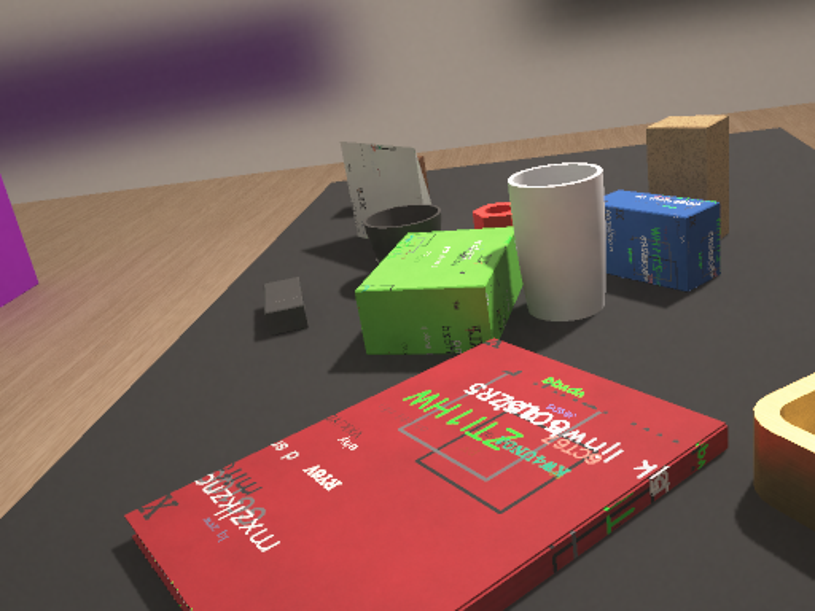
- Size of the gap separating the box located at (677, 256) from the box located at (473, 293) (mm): 48
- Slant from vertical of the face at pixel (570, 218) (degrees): 1
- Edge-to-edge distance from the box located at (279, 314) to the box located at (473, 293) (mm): 56
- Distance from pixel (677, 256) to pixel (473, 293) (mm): 136
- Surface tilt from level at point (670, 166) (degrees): 90
